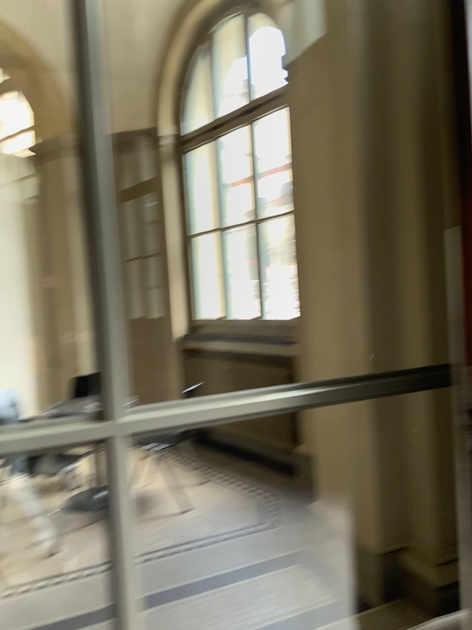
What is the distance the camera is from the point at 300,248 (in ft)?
9.75

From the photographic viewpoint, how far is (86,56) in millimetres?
1364

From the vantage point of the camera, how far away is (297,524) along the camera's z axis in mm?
3240

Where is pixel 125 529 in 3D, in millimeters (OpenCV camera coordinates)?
(-295, 570, 1381)

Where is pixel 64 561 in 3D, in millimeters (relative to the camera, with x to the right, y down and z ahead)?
(-990, 1417, 2988)

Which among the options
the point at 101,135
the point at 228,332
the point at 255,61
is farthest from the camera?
the point at 228,332

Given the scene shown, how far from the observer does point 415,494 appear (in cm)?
243

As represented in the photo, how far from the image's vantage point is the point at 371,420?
8.40 ft

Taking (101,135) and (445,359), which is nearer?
(101,135)

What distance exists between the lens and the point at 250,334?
4.70 metres

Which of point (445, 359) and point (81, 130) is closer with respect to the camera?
point (81, 130)

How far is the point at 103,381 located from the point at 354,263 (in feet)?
4.95

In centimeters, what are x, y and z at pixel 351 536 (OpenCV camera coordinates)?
(58, 112, 262)

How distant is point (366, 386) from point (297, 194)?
152 cm

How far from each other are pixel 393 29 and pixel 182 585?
2859 mm

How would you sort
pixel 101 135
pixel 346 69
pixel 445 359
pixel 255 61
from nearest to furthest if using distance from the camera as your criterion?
pixel 101 135 → pixel 445 359 → pixel 346 69 → pixel 255 61

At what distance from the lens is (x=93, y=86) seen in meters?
1.35

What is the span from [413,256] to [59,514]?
2.91 metres

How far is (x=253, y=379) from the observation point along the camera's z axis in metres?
4.69

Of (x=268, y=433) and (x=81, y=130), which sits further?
(x=268, y=433)

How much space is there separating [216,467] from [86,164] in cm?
336

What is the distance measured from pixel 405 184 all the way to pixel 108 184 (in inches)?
61.8

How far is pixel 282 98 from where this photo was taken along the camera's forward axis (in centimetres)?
406
